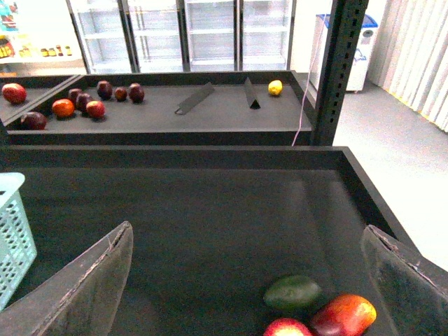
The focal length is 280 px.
<question>What horizontal-and-vertical displacement aligns the gripper with the green fruit at (293, 292)?</question>
<answer>10.7 cm right, then 33.7 cm down.</answer>
<question>Tell me how far the end effector's fingertips are from the red-and-orange fruit at (343, 316).</question>
<answer>Approximately 40.8 cm.</answer>
<question>how far till the fingertips are even with the green fruit at (293, 292)</question>
<answer>Approximately 22.3 cm.</answer>
